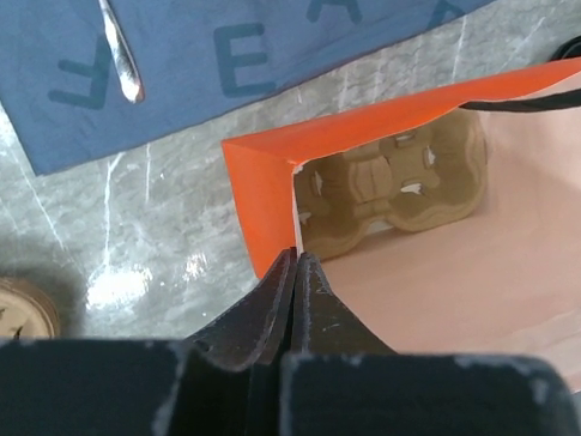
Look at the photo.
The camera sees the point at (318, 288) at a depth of 11 centimeters.
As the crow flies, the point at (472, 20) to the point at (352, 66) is 13 centimeters.
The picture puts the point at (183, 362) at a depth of 4 centimeters.
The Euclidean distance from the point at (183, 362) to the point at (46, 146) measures 37 centimeters.
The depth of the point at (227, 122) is 39 centimeters.
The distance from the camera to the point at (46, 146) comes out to 36 centimeters.
